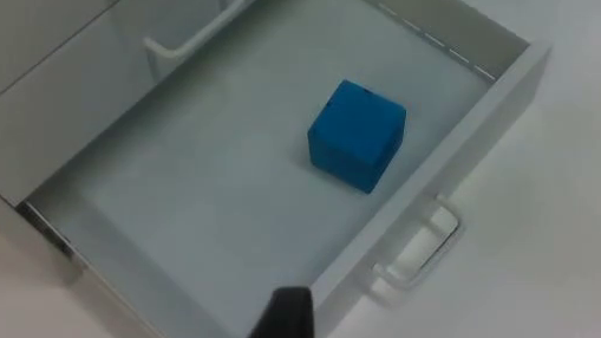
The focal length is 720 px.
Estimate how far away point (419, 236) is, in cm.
50.1
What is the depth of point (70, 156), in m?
0.455
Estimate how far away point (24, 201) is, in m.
0.456
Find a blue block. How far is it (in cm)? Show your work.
Pixel: (357, 131)
Edges: (334, 175), (377, 94)
Size in the image = √((377 − 334)² + (175 − 94)²) = 92 px
Physical size ≈ 6.5 cm
Depth = focal length × physical size / size in the image = 720 × 6.5 / 92 = 50.9 cm
